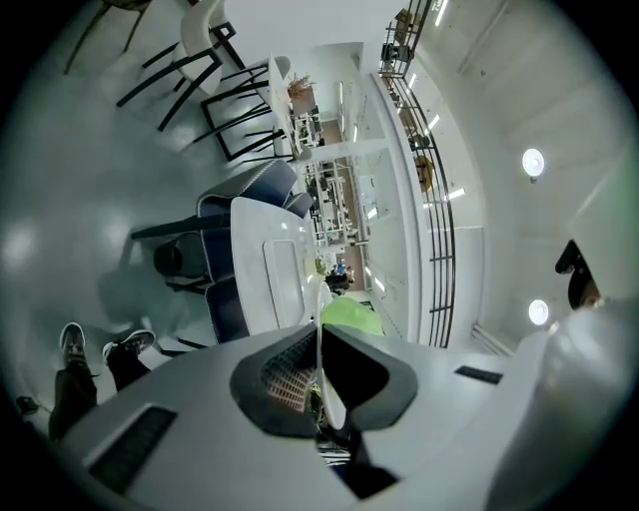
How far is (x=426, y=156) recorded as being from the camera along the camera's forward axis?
2773mm

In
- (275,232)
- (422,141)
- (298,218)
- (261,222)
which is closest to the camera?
(261,222)

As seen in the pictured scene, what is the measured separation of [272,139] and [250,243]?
4.129ft

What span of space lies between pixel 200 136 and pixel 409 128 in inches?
165.09

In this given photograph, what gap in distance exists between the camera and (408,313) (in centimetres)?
286.9

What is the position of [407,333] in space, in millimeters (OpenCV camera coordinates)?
(1985, 1893, 2894)

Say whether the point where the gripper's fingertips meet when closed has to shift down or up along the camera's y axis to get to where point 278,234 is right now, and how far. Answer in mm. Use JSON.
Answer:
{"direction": "up", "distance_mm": 124}

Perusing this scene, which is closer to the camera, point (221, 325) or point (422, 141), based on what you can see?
point (221, 325)

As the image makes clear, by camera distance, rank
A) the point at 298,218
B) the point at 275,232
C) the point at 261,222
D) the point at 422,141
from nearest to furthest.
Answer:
the point at 261,222 → the point at 275,232 → the point at 298,218 → the point at 422,141

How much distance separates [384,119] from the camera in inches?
101.93

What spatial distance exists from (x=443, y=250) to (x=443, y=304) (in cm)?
130.9

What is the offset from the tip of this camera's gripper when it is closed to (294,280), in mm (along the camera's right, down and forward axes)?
(-133, 90, 590)

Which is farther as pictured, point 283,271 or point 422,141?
point 422,141

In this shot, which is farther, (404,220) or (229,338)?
(404,220)

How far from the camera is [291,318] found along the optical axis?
1.967 feet

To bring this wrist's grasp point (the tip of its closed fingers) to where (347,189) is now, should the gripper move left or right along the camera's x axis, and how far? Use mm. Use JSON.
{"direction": "right", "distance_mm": 616}

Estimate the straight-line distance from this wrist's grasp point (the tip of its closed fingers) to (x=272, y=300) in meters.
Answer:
0.44

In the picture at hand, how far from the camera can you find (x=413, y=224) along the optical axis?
8.959 feet

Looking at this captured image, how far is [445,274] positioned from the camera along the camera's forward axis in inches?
112.19

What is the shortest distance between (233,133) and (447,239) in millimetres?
4288

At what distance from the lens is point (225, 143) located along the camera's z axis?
117.0 centimetres

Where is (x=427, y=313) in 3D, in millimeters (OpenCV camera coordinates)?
(2356, 1390, 2762)

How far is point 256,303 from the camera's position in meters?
0.40

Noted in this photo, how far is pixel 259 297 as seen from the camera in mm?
425

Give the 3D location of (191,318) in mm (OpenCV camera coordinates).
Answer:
(-833, 441, 748)

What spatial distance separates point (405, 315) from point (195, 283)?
378.5 centimetres

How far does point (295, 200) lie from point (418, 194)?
9.204 feet
